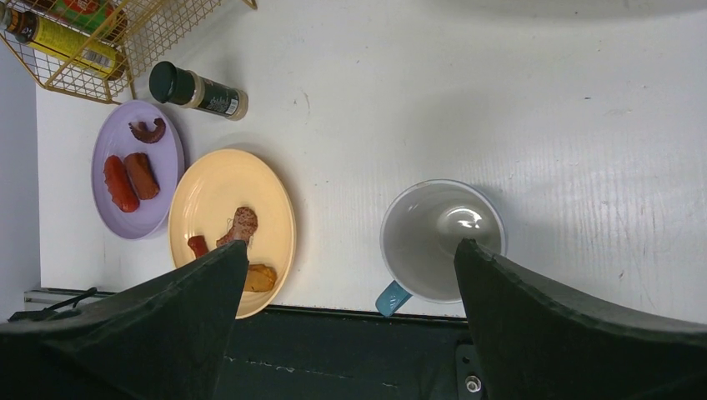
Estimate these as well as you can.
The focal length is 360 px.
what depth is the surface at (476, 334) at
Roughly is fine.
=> 12 cm
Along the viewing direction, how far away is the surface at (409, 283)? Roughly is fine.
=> 25 cm
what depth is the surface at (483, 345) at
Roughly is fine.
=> 12 cm
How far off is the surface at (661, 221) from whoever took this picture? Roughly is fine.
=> 27 cm
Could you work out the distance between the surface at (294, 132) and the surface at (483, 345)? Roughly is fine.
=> 34 cm
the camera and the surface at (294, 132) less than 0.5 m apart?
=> yep
